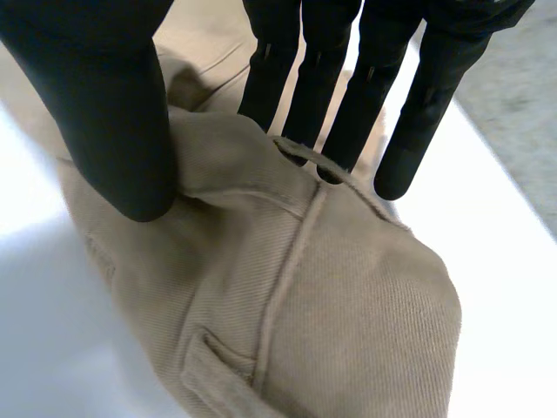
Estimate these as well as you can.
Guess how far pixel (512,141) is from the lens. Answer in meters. I'd say 0.583 metres.
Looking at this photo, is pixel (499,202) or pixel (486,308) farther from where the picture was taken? Pixel (499,202), it's more distant.
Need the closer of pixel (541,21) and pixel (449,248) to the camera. Closer: pixel (449,248)
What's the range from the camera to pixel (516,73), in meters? Pixel (516,73) sits about 0.552 metres away.
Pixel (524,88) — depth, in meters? That's 0.551 metres.
